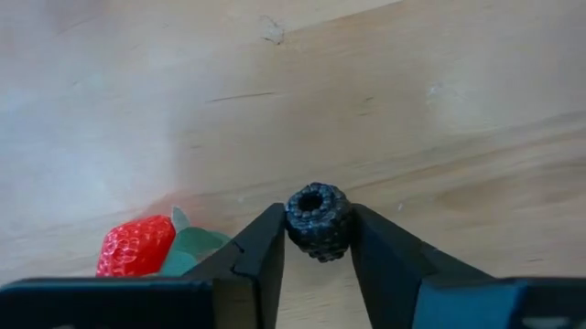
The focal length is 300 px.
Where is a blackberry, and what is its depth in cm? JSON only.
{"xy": [318, 222], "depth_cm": 9.3}
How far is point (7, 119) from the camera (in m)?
0.116
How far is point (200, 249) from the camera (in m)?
0.098
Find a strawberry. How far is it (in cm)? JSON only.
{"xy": [135, 246], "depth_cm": 9.6}
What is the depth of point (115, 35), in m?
0.104
